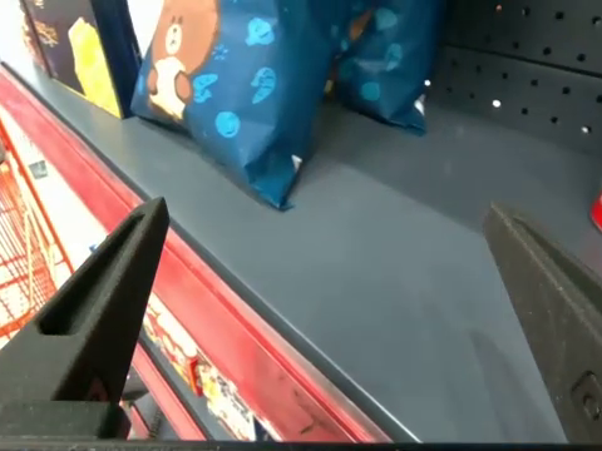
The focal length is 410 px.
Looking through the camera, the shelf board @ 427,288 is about 220 mm away.
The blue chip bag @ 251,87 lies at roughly 257 mm from the camera.
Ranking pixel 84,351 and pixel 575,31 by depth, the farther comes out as pixel 575,31.
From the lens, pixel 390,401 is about 177 mm away.
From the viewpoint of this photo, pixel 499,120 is 392 mm away.
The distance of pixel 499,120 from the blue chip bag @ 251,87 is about 260 mm.
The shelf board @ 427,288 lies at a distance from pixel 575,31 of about 269 mm.
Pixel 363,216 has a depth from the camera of 265 mm.
